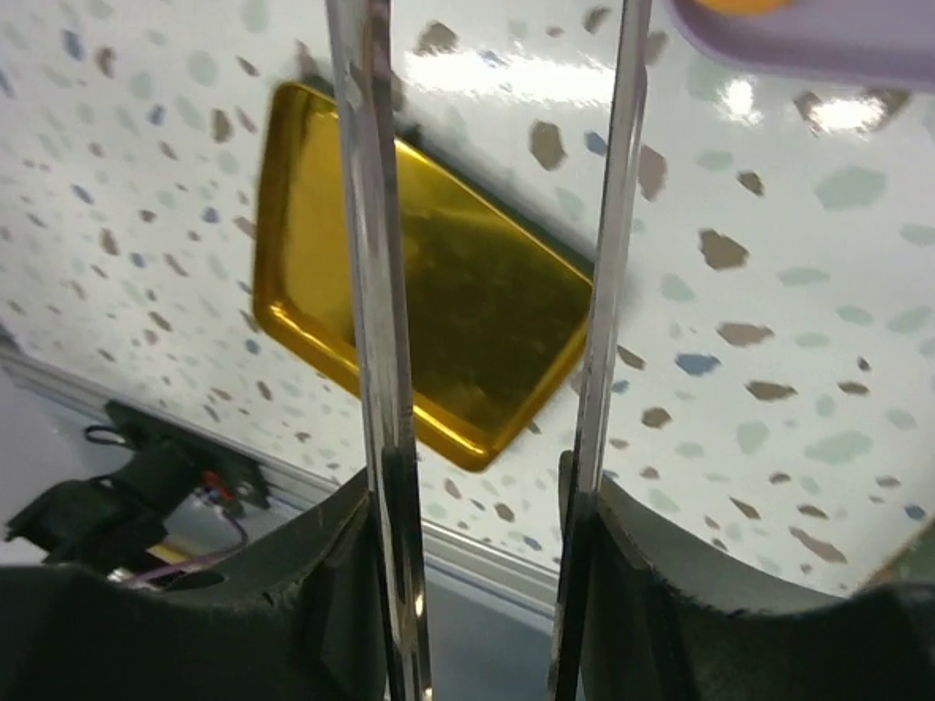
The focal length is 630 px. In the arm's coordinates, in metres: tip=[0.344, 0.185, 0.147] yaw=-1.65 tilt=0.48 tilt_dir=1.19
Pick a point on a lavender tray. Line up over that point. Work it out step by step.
Lavender tray: pixel (904, 43)
Going straight down, the gripper lands at: (645, 221)
Error right in the picture ≈ 0.062 m
Error up in the picture ≈ 0.071 m
Picture right, in the arm's axes = (cos(yaw), sin(yaw)) = (cos(-1.65), sin(-1.65)) = (-0.079, -0.997)
Picture up, in the arm's axes = (-sin(yaw), cos(yaw)) = (0.997, -0.079)
Move = error right × picture right + error up × picture up = 0.062 × (-0.079, -0.997) + 0.071 × (0.997, -0.079) = (0.066, -0.067) m
Target = tip + move = (0.344, 0.185) + (0.066, -0.067) = (0.410, 0.118) m
Distance to move = √(0.066² + (-0.067)²) = 0.094 m
Lined up before moving (within 0.02 m)? 0.094 ≥ 0.02, so no
